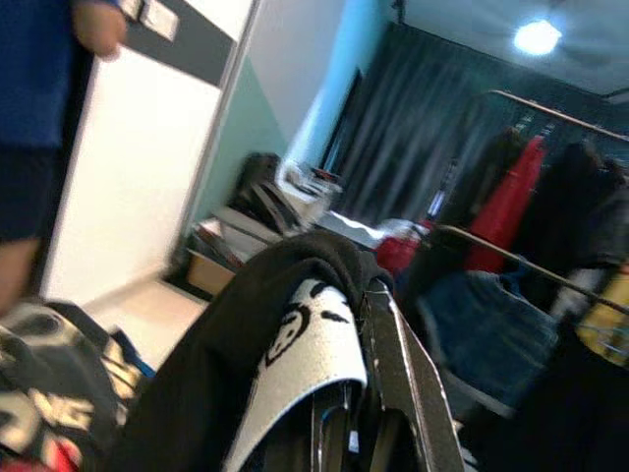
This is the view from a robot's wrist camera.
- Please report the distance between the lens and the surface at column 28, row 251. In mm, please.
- That's 970 millimetres.
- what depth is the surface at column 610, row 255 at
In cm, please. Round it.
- About 96 centimetres.
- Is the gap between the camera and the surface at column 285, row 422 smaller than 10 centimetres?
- Yes
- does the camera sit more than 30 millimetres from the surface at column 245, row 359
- Yes
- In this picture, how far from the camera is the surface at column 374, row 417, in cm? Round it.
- Approximately 6 centimetres.
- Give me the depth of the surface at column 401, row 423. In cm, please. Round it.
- Depth: 6 centimetres.
